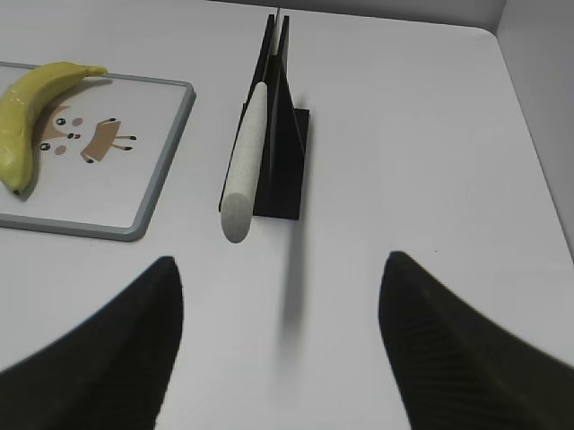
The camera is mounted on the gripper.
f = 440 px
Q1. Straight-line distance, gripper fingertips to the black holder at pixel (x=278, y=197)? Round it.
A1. approx. 31 cm

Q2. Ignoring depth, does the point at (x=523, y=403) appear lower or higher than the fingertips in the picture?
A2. lower

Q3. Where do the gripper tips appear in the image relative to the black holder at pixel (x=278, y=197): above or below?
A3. below

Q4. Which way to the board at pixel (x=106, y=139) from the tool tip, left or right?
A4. left

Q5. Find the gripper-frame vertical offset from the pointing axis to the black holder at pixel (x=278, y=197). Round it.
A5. down 10 cm

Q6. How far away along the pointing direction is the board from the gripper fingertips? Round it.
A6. approx. 35 cm

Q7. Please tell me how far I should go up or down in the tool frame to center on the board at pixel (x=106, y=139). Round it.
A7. down 6 cm

